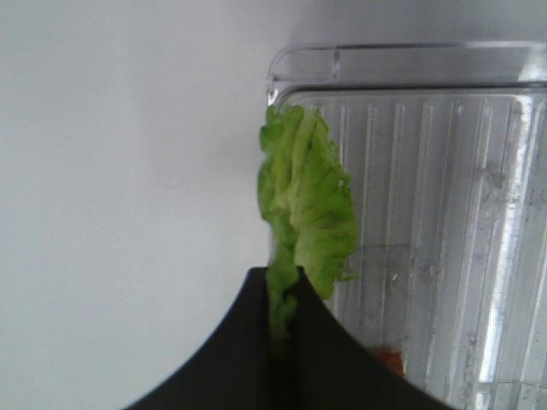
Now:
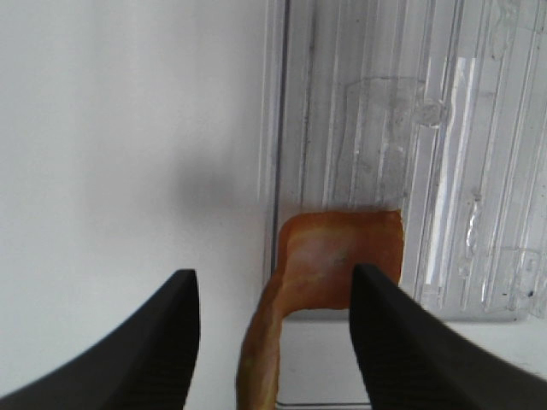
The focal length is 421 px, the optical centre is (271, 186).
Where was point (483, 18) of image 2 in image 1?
[470, 197]
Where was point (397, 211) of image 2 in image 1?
[398, 354]
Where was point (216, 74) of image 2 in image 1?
[236, 249]
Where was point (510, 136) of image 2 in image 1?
[503, 291]
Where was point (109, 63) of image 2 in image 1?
[152, 245]
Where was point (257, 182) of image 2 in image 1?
hidden
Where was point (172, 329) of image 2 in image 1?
on the gripper
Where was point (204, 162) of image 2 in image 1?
hidden
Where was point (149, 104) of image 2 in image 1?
[184, 273]
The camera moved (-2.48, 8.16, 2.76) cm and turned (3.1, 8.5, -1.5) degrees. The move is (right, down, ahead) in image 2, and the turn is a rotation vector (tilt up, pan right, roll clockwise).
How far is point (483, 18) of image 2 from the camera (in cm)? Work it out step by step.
Same point in image 1: (470, 197)
Lens distortion: small
With the camera's turn undone = (470, 197) rotated by (-3.1, -8.5, 1.5) degrees = (398, 223)
Parallax in y = 223 - 18 = 205 px
Pixels from centre = 223 - 186 = 37 px
Depth = (focal length × move down - pixels from centre × move ahead) / parallax = (421 × 8.16 - 37 × 2.76) / 205 = (3435.36 - 102.12) / 205 = 3333.24 / 205 = 16.3 cm
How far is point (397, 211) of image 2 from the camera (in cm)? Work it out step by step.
Same point in image 1: (398, 354)
Lens distortion: small
With the camera's turn undone = (398, 354) rotated by (-3.1, -8.5, 1.5) degrees = (330, 378)
Parallax in y = 378 - 211 = 167 px
Pixels from centre = 378 - 186 = 192 px
Depth = (focal length × move down - pixels from centre × move ahead) / parallax = (421 × 8.16 - 192 × 2.76) / 167 = (3435.36 - 529.92) / 167 = 2905.44 / 167 = 17.4 cm
